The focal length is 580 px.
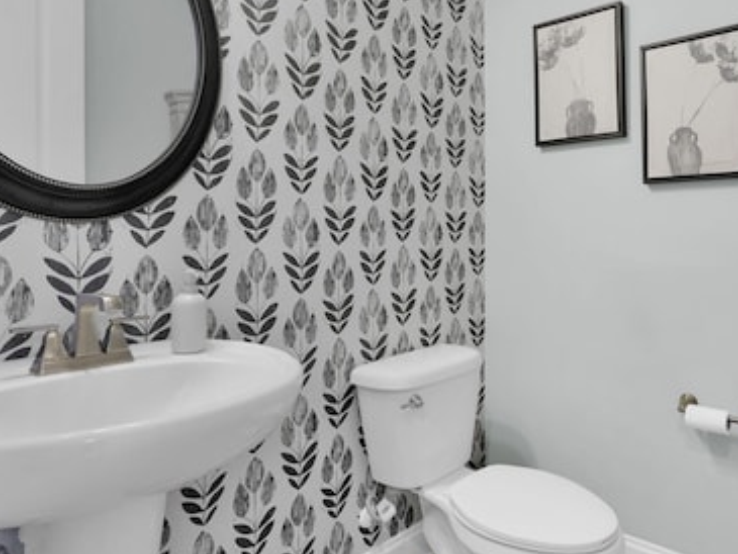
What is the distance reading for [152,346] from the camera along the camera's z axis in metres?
1.38

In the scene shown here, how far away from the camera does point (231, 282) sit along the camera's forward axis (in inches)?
61.4

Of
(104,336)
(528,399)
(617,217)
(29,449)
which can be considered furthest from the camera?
(528,399)

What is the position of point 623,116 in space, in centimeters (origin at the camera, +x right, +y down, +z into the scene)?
(82, -52, 174)

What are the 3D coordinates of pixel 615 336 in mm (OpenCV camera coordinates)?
(813, 197, 1822)

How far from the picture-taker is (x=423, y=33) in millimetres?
1950

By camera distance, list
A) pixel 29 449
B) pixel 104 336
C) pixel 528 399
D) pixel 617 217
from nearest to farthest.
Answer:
pixel 29 449 < pixel 104 336 < pixel 617 217 < pixel 528 399

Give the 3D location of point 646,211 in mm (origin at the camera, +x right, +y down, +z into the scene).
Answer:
(878, -206, 1711)

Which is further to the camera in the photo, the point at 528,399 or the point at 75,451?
the point at 528,399

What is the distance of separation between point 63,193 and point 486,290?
144 cm

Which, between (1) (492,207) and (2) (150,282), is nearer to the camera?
(2) (150,282)

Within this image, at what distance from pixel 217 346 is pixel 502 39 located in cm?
151

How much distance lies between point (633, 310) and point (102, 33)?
161 centimetres

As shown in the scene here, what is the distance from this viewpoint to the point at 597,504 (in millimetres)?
1470

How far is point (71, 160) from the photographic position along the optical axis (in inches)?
51.8

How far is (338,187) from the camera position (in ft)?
5.77

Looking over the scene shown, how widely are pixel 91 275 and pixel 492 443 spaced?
5.02ft

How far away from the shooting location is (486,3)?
2136 millimetres

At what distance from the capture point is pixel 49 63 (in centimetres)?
129

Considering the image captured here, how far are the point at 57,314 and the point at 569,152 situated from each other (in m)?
1.52

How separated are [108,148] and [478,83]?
4.41ft

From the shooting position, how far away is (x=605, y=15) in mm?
1733

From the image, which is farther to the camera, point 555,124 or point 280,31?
point 555,124
